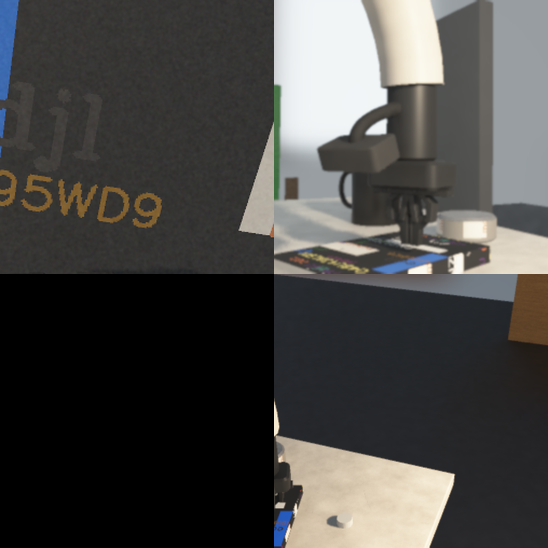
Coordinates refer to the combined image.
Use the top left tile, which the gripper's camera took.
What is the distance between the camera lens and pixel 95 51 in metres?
0.092

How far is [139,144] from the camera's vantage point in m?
0.101

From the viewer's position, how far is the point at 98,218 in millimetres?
107

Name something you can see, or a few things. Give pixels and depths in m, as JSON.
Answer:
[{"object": "book", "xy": [224, 91], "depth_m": 0.097}]

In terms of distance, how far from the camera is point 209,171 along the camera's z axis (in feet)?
0.342

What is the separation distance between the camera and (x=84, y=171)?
10.3 cm
